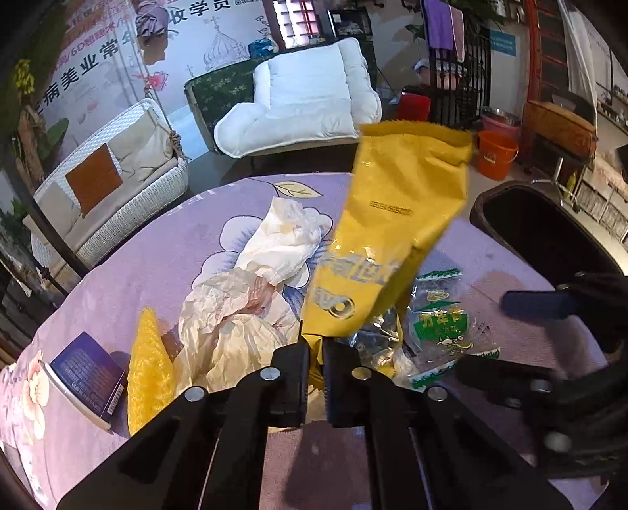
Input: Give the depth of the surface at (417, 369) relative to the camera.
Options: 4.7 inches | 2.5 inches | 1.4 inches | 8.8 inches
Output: 4.7 inches
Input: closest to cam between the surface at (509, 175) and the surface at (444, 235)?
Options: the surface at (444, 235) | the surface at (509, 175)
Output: the surface at (444, 235)
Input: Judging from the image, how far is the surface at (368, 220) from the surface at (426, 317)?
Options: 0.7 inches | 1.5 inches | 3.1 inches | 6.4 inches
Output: 3.1 inches
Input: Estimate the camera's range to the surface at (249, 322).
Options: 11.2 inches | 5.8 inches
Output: 5.8 inches
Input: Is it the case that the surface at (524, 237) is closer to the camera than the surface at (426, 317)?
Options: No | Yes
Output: No
